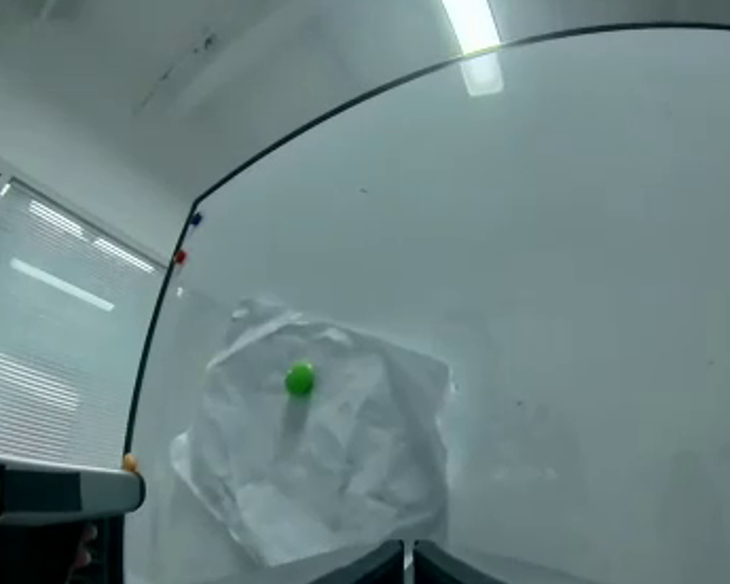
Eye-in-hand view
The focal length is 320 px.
> Is the spot at pixel (303, 257) nearer the camera than the spot at pixel (485, 500), or is it the reverse? Format: JSON
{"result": "spot at pixel (485, 500)"}
> What distance separates the spot at pixel (339, 225) from the camera, in m? A rough figure will do. Format: JSON
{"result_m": 0.36}
> Has the paper located at (307, 441) got more than 0.1 metres of space between it and the camera? Format: JSON
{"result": true}
> Say whether the spot at pixel (297, 187) sits closer to the lens than the spot at pixel (174, 284) does. Format: JSON
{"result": true}
> Work out how far the spot at pixel (572, 134) is from the camera's viewpoint. (in m) A rough figure will do. Format: JSON
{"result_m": 0.28}
> Kindly provide the distance between the spot at pixel (128, 299) and the paper located at (307, 441). (in m) A rough figure will do. Format: JSON
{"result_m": 2.00}
> What depth would a depth sensor at the camera report for the spot at pixel (128, 299), in m? A rough figure will do. Format: JSON
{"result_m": 1.72}
